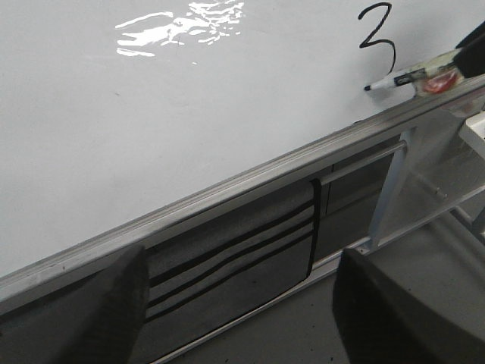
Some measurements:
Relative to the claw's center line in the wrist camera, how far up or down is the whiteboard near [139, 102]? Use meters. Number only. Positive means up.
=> 0.015
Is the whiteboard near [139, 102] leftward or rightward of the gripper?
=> left
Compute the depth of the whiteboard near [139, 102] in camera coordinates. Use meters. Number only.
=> 0.299
